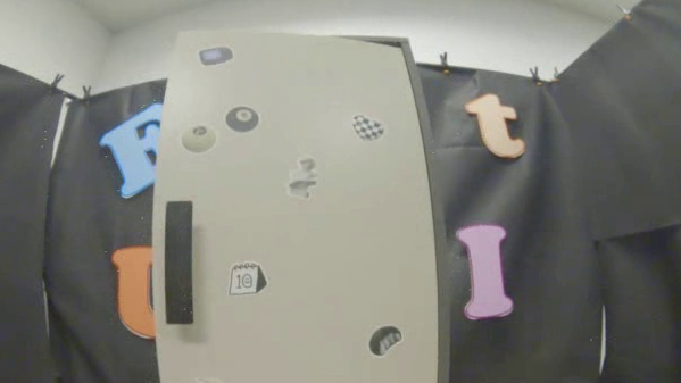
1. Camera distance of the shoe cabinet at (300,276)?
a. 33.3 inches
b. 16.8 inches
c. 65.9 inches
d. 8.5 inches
b
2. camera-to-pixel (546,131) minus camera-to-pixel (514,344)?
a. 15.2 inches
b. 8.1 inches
b
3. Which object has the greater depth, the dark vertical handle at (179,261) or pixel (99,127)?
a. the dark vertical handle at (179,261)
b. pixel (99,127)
b
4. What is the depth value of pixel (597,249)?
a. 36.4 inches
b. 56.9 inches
a
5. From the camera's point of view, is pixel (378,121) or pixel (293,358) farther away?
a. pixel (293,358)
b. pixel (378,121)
b
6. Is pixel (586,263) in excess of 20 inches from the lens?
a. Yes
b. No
a
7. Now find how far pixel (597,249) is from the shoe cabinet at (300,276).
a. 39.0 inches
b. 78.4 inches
a
